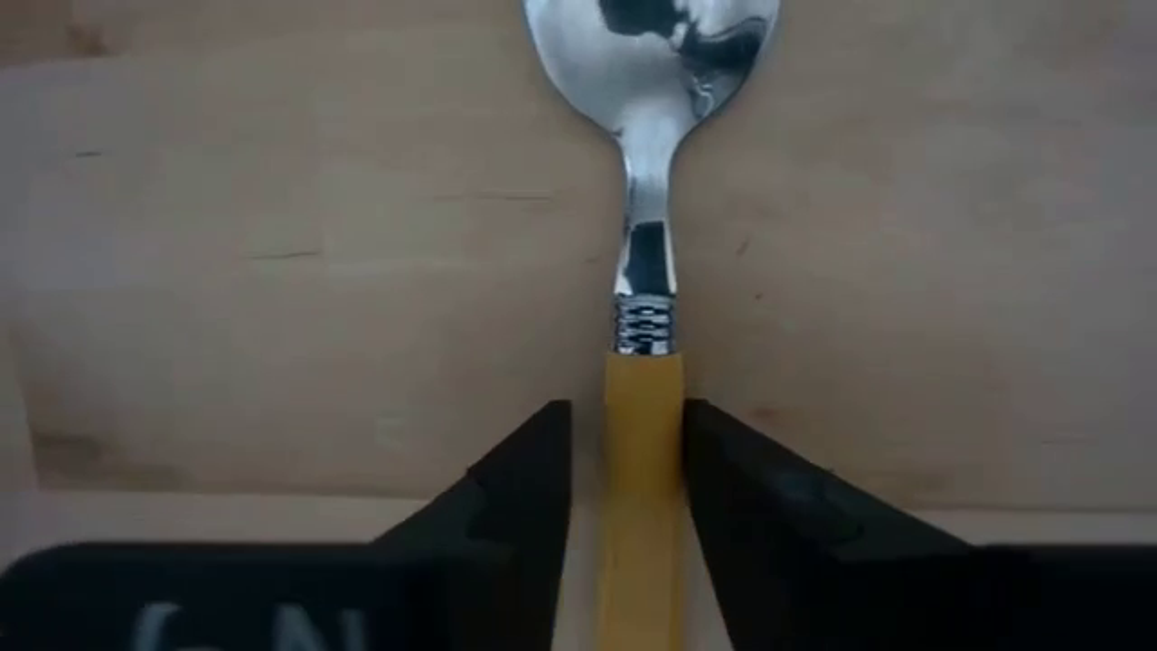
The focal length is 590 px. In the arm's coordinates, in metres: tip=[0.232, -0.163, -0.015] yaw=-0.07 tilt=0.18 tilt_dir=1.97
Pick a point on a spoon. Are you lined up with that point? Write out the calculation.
Spoon: pixel (646, 216)
Spot straight below the gripper: (637, 433)
Offset right in the image: about 0.000 m
Offset up in the image: about 0.040 m
Image right, in the arm's axes = (cos(yaw), sin(yaw)) = (cos(-0.07), sin(-0.07)) = (0.998, -0.070)
Image up, in the arm's axes = (-sin(yaw), cos(yaw)) = (0.070, 0.998)
Move = offset right * image right + offset up * image up = 0.000 * (0.998, -0.070) + 0.040 * (0.070, 0.998) = (0.003, 0.040) m
Goal = tip + move = (0.232, -0.163) + (0.003, 0.040) = (0.235, -0.123) m
Length of the move = sqrt(0.003^2 + 0.040^2) = 0.040 m
Lined up (within 0.02 m)? 0.040 >= 0.02, so no
